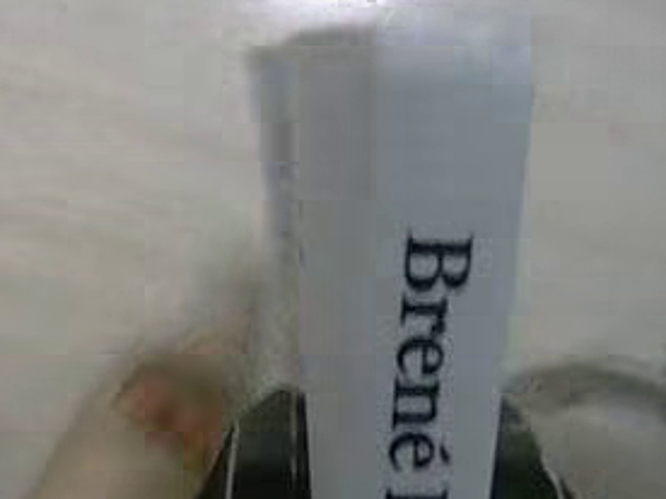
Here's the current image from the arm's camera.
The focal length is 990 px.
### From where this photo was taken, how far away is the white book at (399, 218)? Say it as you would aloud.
Seven centimetres.

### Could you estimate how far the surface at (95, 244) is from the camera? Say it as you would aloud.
Fifty-nine centimetres.

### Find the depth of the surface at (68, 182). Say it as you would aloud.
Fifty-eight centimetres.

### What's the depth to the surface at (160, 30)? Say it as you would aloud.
Fifty-eight centimetres.

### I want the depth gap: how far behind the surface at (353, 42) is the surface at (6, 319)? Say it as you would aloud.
Fifty-two centimetres.

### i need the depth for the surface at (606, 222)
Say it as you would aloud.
Sixty-one centimetres.

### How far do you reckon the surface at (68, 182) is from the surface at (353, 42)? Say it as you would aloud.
Fifty-four centimetres.

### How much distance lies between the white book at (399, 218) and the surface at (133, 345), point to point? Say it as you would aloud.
Fifty-four centimetres.

